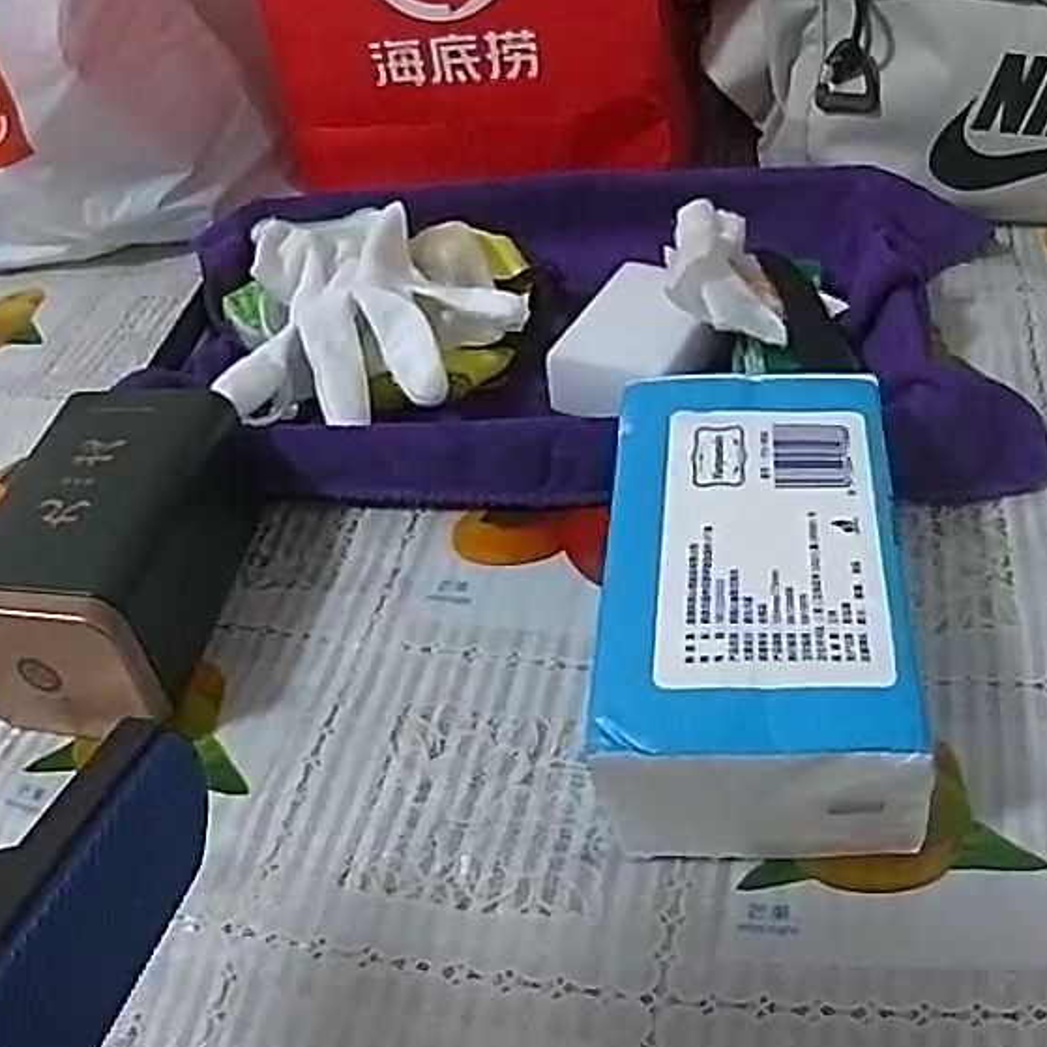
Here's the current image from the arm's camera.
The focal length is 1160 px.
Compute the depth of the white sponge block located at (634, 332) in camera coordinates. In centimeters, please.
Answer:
46.8 cm
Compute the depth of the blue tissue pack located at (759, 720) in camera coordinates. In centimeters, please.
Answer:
28.5 cm
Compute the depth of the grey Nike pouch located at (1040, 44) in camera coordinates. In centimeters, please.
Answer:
53.8 cm
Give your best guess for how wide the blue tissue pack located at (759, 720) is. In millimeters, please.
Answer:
85 mm
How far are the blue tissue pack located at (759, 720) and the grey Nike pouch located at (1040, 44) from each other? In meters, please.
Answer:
0.394 m
